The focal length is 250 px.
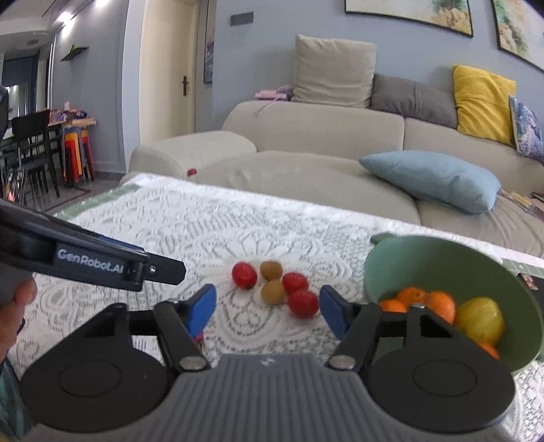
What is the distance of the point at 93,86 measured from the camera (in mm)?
1891

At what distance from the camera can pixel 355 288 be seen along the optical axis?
0.302m

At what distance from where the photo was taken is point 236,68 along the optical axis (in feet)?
4.716

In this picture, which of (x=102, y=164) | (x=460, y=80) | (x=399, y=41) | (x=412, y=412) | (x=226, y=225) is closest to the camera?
(x=412, y=412)

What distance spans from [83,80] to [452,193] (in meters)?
3.313

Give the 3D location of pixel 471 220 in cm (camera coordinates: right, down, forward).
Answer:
(54.9, -2.4, 52.8)

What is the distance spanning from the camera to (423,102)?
1.000 meters

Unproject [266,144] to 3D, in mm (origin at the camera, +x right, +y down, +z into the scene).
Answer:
(-14, -450, 1312)

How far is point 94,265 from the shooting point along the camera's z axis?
9.7 cm

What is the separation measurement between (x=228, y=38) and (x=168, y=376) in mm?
1882

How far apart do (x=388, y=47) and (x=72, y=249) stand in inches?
62.65

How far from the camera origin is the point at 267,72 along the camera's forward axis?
1.372 m

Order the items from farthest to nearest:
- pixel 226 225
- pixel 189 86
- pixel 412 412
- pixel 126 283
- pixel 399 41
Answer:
pixel 189 86 → pixel 399 41 → pixel 226 225 → pixel 126 283 → pixel 412 412

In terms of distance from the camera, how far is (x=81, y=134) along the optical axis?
1965 millimetres

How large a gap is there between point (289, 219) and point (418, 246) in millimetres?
273

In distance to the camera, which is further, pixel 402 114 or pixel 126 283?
pixel 402 114

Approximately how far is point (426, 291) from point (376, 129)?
3.508ft

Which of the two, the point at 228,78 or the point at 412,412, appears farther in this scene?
the point at 228,78

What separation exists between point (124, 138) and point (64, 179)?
3.208 ft

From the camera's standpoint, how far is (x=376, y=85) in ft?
3.661

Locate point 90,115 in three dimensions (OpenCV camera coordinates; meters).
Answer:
(-1.925, -1.223, 2.050)

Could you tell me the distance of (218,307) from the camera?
267 mm

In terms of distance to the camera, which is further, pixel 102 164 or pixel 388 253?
pixel 102 164
